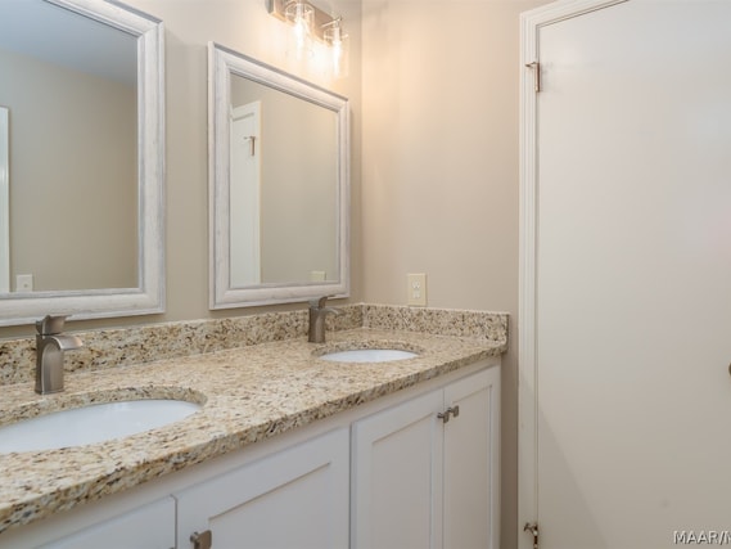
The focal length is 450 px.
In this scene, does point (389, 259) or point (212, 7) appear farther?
point (389, 259)

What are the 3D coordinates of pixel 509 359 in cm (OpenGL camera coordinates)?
(49, -29, -157)

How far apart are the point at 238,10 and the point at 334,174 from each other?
64 centimetres

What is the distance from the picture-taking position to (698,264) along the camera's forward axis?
1.25m

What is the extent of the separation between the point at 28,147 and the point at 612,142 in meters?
1.53

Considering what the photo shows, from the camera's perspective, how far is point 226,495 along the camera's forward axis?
0.72 metres

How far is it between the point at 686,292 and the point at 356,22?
1548 mm

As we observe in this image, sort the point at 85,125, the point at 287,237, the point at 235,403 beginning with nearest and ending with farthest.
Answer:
the point at 235,403, the point at 85,125, the point at 287,237

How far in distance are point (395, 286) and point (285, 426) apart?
110 centimetres

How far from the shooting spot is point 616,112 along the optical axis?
1.36m

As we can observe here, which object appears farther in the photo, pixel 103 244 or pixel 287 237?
pixel 287 237

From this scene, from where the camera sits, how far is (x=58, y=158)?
1.02 m

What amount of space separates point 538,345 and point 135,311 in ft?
4.00

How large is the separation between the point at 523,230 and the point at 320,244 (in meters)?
0.73

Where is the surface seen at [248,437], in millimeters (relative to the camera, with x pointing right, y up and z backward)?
(-189, -263, -725)

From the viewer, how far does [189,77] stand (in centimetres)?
126

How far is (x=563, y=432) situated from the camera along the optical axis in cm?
146

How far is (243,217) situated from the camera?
1418mm

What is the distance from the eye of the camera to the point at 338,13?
5.84ft

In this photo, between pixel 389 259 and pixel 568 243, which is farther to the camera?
pixel 389 259

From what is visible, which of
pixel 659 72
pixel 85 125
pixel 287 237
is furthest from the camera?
pixel 287 237

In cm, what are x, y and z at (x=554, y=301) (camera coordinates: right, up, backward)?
(60, -9, -147)

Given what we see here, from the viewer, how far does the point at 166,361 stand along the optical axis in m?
1.18
